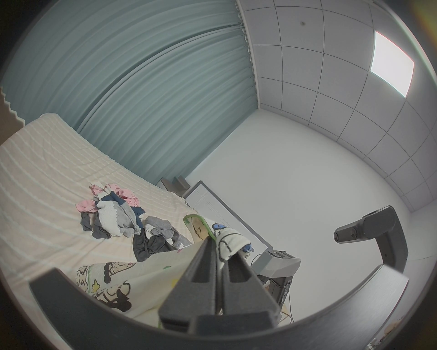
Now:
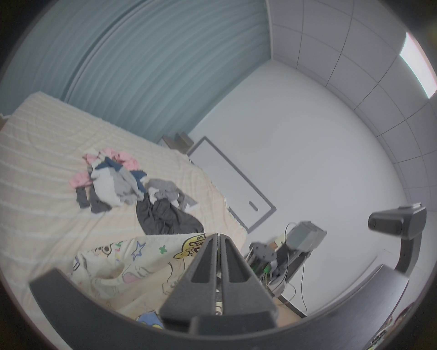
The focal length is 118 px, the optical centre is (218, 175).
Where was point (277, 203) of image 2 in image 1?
[272, 242]
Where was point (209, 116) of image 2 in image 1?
[205, 162]
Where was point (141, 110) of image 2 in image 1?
[144, 153]
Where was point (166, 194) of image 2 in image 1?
[161, 231]
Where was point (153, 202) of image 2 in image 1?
[149, 237]
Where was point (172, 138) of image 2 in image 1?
[170, 181]
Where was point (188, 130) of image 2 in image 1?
[185, 174]
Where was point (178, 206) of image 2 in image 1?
[172, 244]
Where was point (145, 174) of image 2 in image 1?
[143, 212]
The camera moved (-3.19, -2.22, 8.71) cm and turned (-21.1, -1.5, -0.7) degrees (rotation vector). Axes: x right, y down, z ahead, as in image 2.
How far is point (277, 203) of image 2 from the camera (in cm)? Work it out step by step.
Match in image 1: (272, 242)
Lens distortion: too large to triangulate
Depth by eye ≈ 133.5 cm
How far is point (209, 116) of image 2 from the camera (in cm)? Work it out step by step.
Match in image 1: (205, 162)
Lens distortion: small
Corrected for the turn = (205, 162) rotated by (21.1, 1.5, 0.7) degrees = (207, 114)
Disparity in x = 207 - 209 = -2 px, too small to triangulate
Depth by eye ≈ 186.2 cm
